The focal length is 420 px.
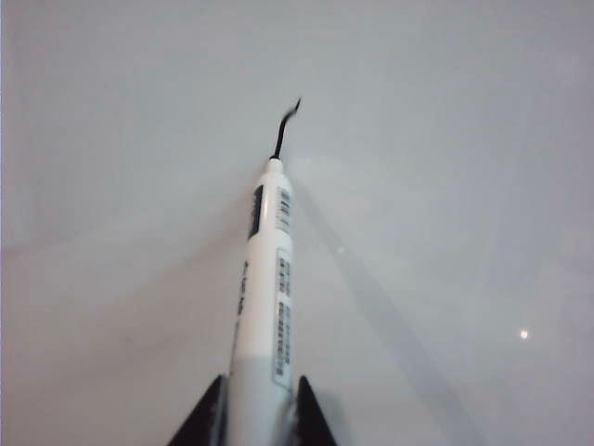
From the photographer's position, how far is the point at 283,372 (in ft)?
0.33

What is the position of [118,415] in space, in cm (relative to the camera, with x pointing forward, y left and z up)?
(31.2, 13.5, -14.3)

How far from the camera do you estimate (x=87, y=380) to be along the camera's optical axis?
31.5cm

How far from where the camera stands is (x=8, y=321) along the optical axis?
1.084 ft

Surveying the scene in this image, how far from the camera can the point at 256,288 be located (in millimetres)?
122

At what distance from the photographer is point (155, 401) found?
30.5 cm

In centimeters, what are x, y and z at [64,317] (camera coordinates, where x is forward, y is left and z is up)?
(31.7, 17.8, -7.2)

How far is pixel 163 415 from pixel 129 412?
27 millimetres

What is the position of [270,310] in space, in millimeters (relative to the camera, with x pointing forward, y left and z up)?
(115, 9, -24)

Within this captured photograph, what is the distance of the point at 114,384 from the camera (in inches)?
12.19

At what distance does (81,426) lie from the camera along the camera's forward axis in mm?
330

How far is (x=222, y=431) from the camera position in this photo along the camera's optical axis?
0.08 meters

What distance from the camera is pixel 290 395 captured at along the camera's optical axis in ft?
0.32
